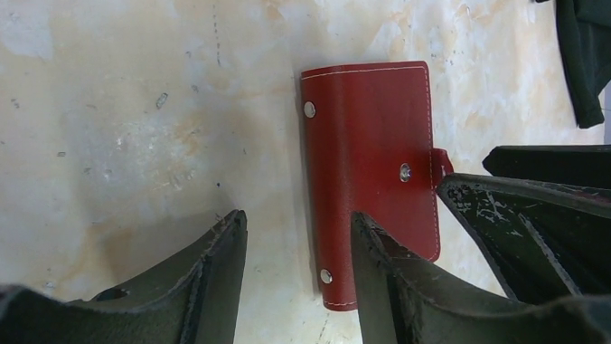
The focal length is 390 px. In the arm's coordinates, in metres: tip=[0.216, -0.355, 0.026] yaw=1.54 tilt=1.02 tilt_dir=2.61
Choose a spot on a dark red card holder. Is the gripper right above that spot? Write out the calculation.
Dark red card holder: pixel (378, 167)
Where the gripper would land: (269, 215)
Offset right in the image ~ 0.045 m
Offset up in the image ~ 0.019 m
Image right, in the arm's axes = (cos(yaw), sin(yaw)) = (cos(1.54), sin(1.54)) = (0.031, 1.000)
Image up, in the arm's axes = (-sin(yaw), cos(yaw)) = (-1.000, 0.031)
Move = offset right * image right + offset up * image up = 0.045 * (0.031, 1.000) + 0.019 * (-1.000, 0.031) = (-0.018, 0.046) m
Target = tip + move = (0.216, -0.355) + (-0.018, 0.046) = (0.198, -0.309) m
Distance to move = sqrt((-0.018)**2 + 0.046**2) = 0.049 m
Lined up (within 0.02 m)? 0.049 >= 0.02, so no
